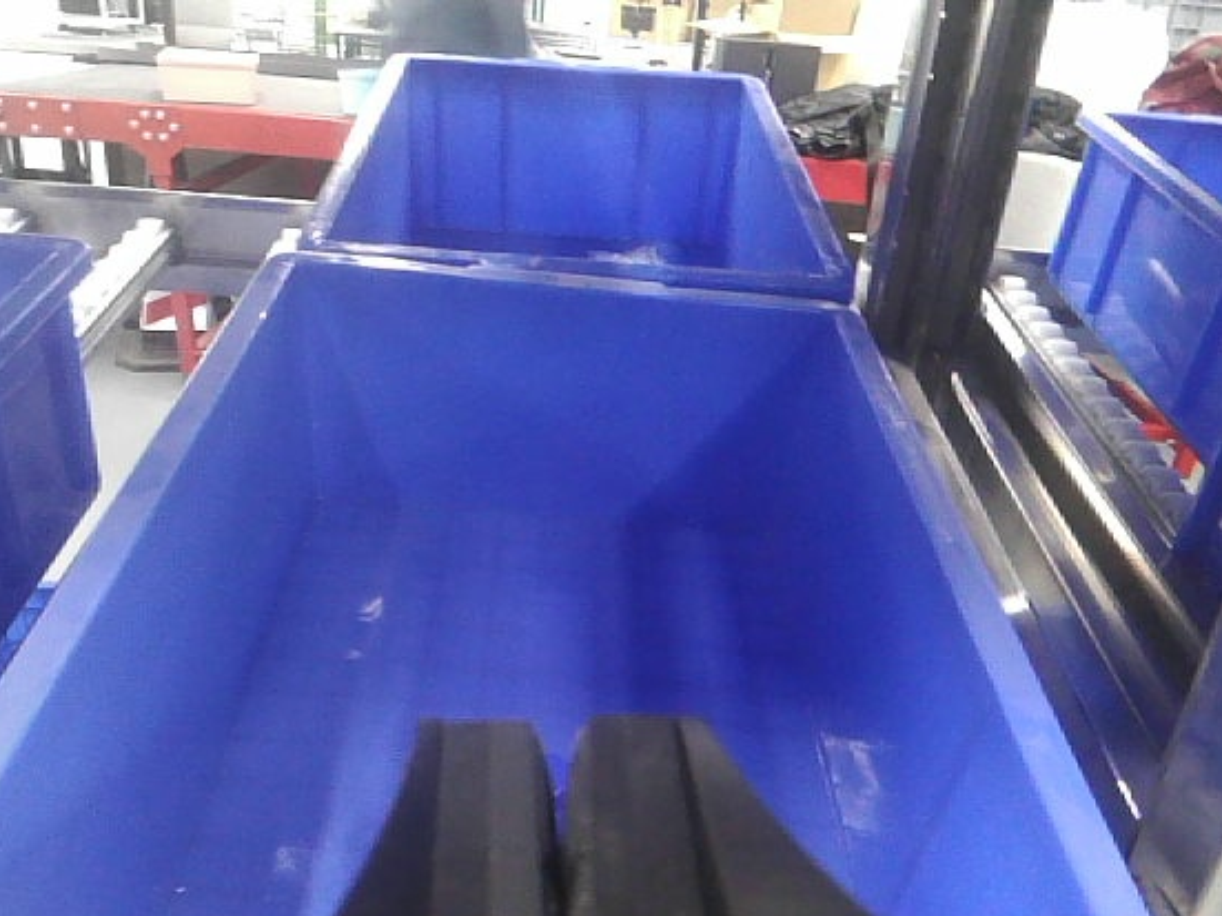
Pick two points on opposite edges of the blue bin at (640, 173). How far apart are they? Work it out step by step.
Actual size ≈ 35.3 cm
Edge pixels: (348, 145), (813, 191)
Apparent size = √((813 - 348)² + (191 - 145)²) = 467 px
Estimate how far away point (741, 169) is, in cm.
102.2
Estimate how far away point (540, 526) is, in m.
0.74
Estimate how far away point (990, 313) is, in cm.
107.4
